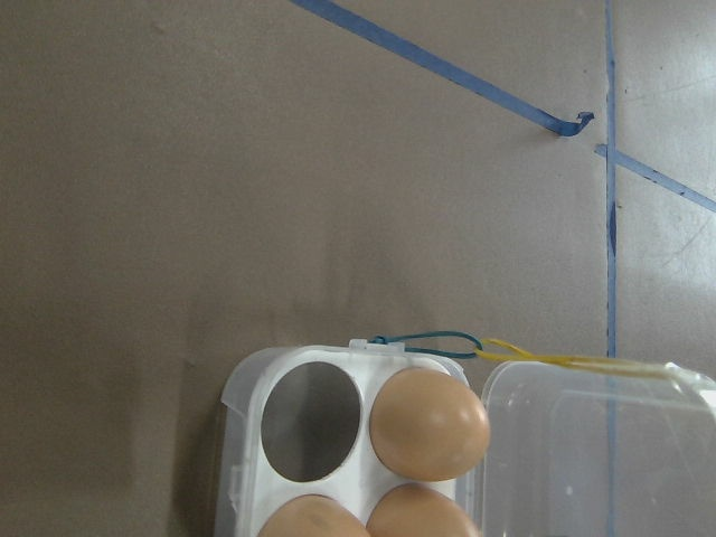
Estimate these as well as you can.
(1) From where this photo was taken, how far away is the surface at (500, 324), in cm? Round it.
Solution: 30 cm
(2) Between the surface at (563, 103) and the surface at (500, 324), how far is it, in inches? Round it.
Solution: 6 in
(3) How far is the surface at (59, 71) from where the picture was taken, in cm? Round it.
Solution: 18 cm
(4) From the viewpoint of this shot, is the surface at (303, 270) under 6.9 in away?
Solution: no
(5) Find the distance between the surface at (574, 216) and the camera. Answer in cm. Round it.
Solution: 35 cm
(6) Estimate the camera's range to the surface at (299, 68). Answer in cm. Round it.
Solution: 24 cm
